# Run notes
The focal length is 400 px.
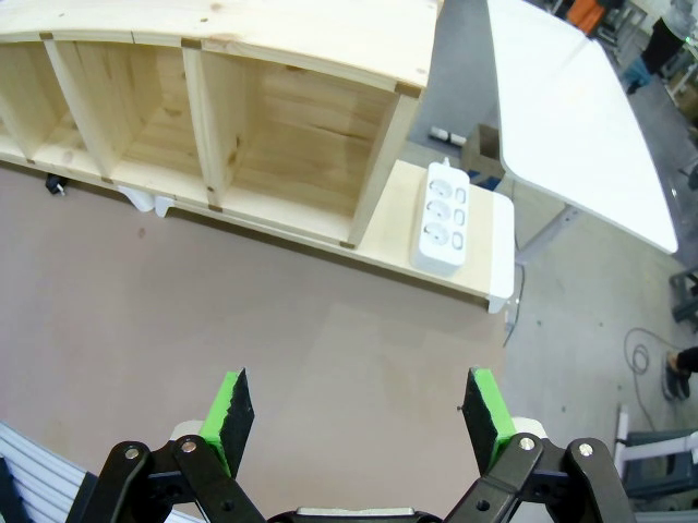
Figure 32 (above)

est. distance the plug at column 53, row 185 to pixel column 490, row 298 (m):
0.74
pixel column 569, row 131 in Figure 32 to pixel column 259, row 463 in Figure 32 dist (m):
1.06
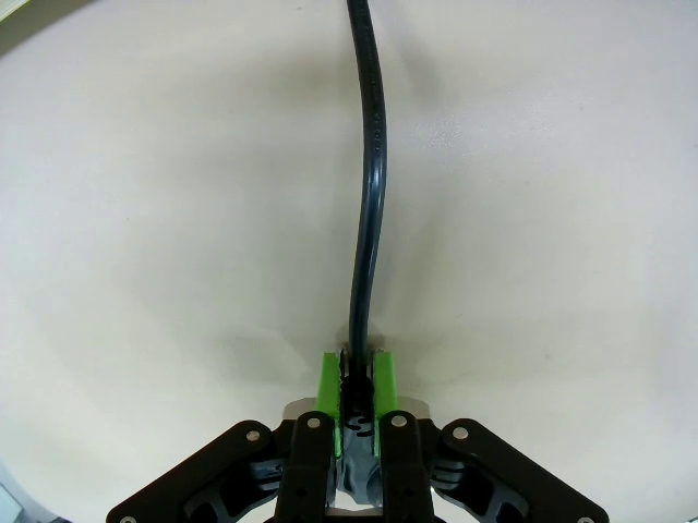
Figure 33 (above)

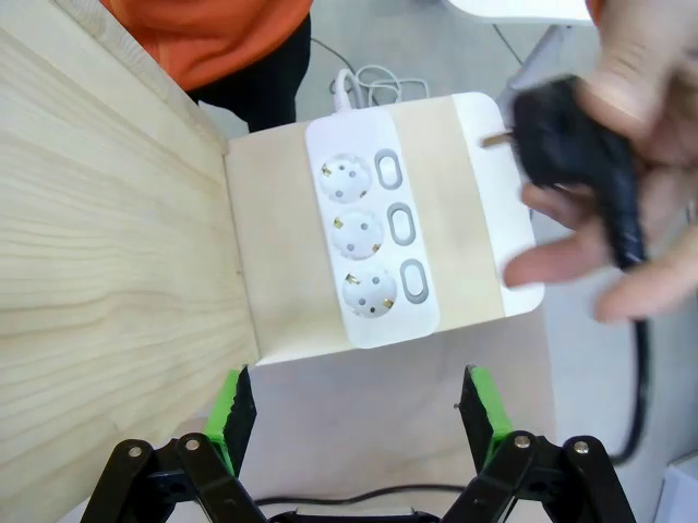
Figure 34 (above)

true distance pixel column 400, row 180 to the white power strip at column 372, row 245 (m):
0.05
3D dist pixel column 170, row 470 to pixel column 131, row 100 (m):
0.17
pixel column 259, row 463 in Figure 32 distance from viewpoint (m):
0.45
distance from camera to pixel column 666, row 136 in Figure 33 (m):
0.11
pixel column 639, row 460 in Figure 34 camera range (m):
1.21
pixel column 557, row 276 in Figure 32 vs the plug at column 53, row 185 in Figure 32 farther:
pixel column 557, row 276 in Figure 32
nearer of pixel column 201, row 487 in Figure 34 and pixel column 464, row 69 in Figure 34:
pixel column 201, row 487 in Figure 34
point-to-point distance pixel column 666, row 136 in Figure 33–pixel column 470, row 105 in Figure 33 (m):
0.08
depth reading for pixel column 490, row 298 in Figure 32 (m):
0.57
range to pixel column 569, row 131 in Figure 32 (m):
0.92
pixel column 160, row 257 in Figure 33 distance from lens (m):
0.15
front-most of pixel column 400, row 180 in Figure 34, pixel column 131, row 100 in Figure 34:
pixel column 131, row 100 in Figure 34
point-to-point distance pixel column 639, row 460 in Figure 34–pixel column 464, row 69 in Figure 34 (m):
1.78
